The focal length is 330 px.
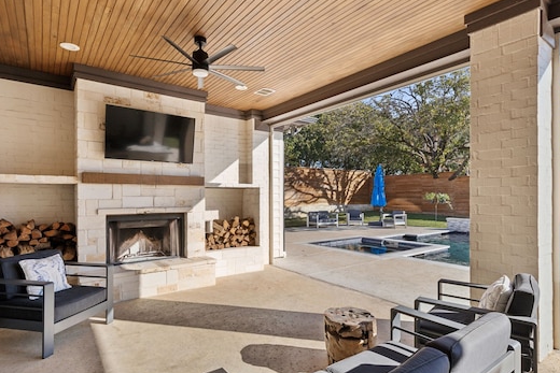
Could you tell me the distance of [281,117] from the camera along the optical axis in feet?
20.4

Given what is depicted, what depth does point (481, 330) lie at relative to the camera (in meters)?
1.36

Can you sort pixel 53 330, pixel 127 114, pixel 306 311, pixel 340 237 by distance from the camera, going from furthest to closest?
1. pixel 340 237
2. pixel 127 114
3. pixel 306 311
4. pixel 53 330

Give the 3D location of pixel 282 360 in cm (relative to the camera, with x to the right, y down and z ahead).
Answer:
(2, 143, 261)

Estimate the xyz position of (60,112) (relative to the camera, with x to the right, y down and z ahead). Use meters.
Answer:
(-3.09, -1.04, 4.63)

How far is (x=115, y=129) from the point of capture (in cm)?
443

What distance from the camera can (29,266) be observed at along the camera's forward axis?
2970 millimetres

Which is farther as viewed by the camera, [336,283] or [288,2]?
[336,283]

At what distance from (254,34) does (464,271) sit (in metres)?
4.71

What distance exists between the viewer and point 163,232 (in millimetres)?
5076

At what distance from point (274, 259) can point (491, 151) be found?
439cm

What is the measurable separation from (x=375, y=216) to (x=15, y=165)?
44.1 feet

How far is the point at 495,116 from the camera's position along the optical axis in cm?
297

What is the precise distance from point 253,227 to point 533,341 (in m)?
4.78

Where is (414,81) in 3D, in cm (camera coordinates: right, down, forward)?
(168, -132, 420)

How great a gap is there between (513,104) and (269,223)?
4.39m

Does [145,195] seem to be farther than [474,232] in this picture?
Yes

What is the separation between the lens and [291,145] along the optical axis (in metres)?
16.5

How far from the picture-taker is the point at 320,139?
1756 centimetres

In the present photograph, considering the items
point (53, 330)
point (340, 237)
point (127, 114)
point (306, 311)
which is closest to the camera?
point (53, 330)

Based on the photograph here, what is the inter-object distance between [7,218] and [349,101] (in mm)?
4999

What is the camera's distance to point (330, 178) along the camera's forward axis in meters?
15.3

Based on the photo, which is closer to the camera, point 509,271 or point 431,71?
point 509,271
